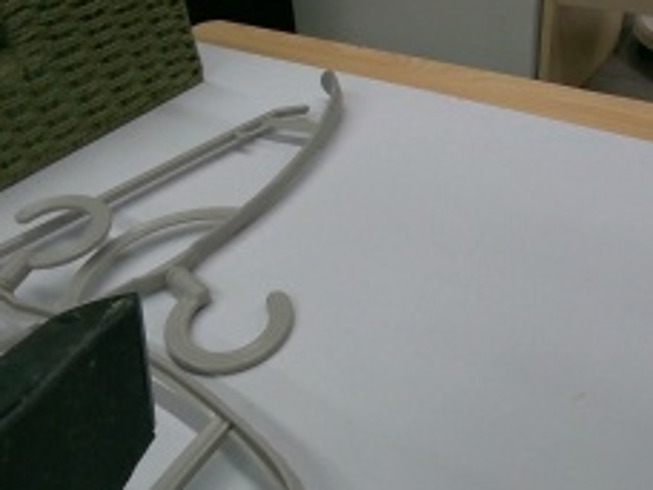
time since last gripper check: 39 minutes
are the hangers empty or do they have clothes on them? they're empty, with no clothes on them.
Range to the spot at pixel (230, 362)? Roughly 29.5 cm
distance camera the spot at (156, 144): Roughly 48.6 cm
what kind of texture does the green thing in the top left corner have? it has a woven, basket-like texture.
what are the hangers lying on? a white tabletop with a wooden edge
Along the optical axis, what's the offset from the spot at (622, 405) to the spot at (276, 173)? Roughly 18.3 cm
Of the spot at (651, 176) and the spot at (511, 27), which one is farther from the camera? The spot at (511, 27)
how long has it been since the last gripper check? it's been 39 minutes since the last gripper check.
